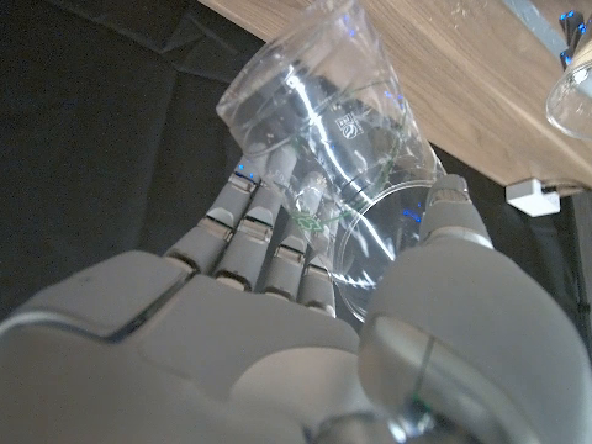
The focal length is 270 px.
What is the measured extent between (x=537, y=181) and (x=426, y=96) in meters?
0.45

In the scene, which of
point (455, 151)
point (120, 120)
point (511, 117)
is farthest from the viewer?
point (455, 151)

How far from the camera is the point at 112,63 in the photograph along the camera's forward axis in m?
0.42

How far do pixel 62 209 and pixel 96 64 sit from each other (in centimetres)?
19.8

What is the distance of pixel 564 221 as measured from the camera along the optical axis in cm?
84.6

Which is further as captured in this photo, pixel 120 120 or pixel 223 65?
pixel 223 65

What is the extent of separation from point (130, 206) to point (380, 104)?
15.34 inches

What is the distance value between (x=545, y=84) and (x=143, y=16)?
2.226 ft

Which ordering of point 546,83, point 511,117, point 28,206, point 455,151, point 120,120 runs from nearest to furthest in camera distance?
point 28,206
point 120,120
point 546,83
point 511,117
point 455,151

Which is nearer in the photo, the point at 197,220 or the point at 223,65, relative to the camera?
the point at 197,220

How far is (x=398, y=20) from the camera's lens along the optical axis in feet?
1.39

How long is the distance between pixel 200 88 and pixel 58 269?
0.31 m

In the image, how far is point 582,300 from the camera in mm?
793

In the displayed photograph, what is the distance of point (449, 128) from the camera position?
60.5cm

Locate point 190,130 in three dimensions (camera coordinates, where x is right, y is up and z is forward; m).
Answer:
(-0.164, 0.132, 0.443)

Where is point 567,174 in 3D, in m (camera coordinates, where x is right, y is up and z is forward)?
(0.695, 0.112, 0.667)

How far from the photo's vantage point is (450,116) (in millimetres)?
571

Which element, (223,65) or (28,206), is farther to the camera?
(223,65)

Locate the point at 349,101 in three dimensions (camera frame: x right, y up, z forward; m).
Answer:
(0.019, 0.039, 0.097)

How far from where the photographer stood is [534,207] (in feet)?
2.52

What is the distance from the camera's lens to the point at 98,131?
39.7cm

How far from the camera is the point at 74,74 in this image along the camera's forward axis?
0.40 m

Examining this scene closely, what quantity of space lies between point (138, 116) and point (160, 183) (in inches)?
3.81
